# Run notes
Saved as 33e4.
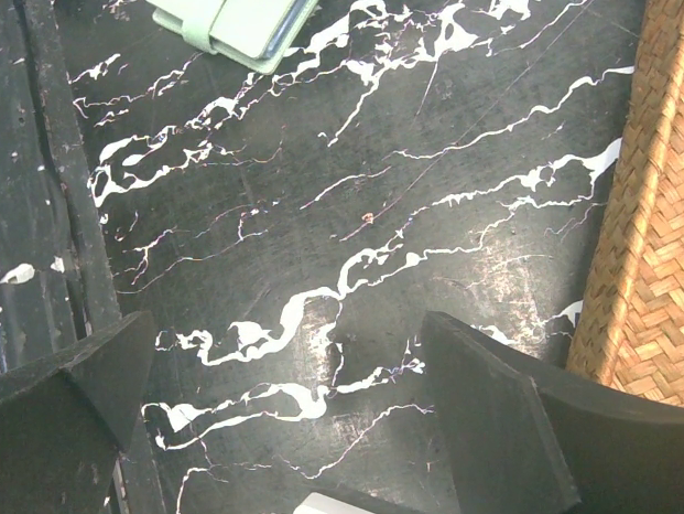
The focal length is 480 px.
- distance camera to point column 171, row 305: 27.5 centimeters
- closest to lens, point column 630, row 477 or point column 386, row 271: Point column 630, row 477
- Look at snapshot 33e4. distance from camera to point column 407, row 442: 23.6 centimeters
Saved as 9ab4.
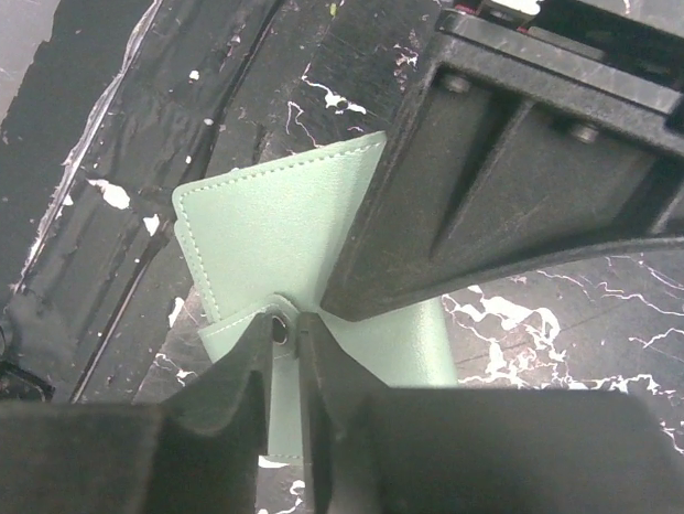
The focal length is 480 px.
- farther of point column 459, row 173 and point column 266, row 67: Point column 266, row 67
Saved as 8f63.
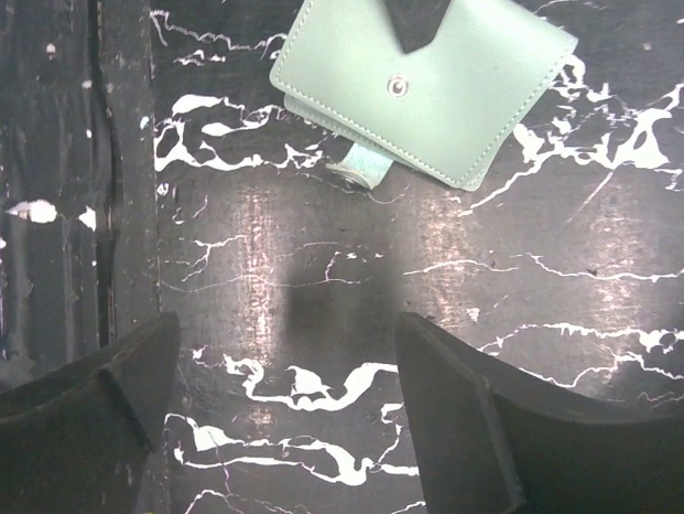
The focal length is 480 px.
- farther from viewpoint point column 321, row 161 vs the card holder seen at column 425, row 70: Point column 321, row 161
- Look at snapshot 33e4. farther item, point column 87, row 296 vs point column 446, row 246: Point column 87, row 296
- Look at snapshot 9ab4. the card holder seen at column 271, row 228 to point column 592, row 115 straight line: 8.6 centimeters
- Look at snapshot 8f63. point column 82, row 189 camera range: 25.3 centimeters
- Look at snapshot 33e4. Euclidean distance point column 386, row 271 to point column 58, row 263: 22.0 centimeters
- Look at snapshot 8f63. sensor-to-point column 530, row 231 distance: 24.1 centimeters
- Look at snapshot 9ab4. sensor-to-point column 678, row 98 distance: 10.0 centimeters
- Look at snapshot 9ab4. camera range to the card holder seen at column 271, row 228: 14.5 centimeters
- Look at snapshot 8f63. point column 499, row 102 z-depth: 21.0 centimeters
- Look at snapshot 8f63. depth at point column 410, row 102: 21.3 centimeters
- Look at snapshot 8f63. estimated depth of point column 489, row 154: 22.4 centimeters
